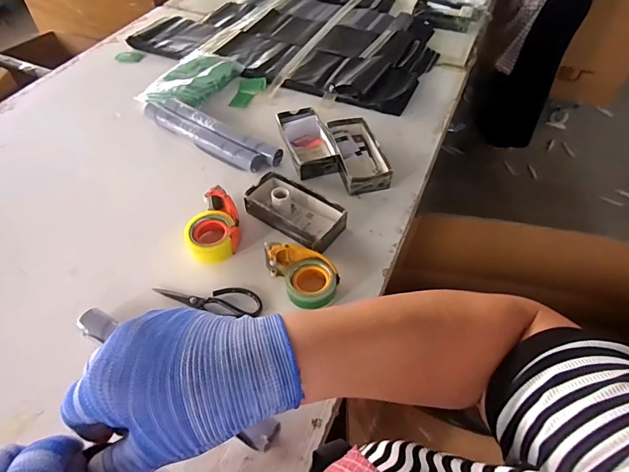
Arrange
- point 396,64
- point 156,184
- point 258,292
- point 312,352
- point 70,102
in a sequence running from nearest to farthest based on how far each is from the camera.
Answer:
point 312,352 → point 258,292 → point 156,184 → point 70,102 → point 396,64

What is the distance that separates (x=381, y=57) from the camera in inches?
52.90

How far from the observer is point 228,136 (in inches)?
41.73

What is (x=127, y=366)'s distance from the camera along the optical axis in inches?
8.54

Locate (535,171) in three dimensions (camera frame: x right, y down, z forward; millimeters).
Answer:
(1358, -394, 2530)

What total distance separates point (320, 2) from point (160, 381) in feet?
5.835

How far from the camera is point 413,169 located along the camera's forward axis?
3.461 ft

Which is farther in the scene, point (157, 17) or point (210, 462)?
point (157, 17)

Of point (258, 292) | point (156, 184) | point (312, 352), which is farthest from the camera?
point (156, 184)

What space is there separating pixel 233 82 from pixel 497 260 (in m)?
1.164

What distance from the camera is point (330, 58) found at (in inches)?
53.89

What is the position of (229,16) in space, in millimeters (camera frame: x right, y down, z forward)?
(-326, -844, 1584)

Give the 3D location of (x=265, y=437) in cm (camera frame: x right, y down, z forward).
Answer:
(-7.2, 29.2, 59.6)

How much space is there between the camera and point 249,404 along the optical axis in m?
0.221

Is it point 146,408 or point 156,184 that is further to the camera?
point 156,184

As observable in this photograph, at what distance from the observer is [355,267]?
856mm

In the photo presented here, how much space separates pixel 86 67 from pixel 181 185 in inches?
26.01

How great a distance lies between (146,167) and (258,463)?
77.6cm

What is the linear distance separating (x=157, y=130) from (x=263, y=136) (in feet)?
0.944

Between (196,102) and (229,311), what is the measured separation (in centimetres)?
68.9

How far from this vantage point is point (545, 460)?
0.241 m

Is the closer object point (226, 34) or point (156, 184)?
point (156, 184)

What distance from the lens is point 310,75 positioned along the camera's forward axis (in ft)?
4.225
